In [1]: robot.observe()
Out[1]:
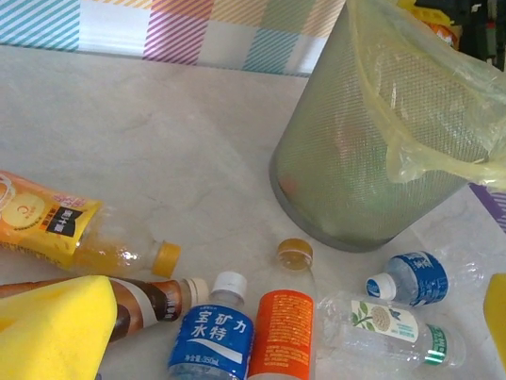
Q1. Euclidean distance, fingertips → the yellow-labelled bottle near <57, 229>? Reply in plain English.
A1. 280 millimetres away.

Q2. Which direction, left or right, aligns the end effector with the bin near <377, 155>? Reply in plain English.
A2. Looks like right.

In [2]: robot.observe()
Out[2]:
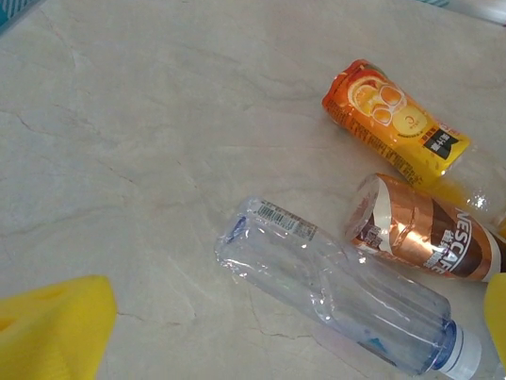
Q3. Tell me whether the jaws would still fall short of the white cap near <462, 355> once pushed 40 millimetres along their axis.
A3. Yes

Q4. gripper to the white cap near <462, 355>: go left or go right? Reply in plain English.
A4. I'd say right.

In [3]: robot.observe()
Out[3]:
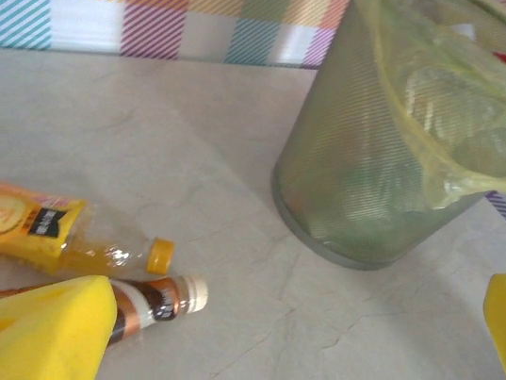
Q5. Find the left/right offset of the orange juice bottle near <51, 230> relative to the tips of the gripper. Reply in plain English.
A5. Looks like 185 millimetres to the left.

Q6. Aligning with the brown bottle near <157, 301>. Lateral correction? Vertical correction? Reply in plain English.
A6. 111 millimetres to the left and 160 millimetres down, then it's aligned.

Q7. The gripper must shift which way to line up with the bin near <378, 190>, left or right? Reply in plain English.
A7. Right.

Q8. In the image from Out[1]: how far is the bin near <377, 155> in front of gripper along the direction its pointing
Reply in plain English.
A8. Close to 264 millimetres.

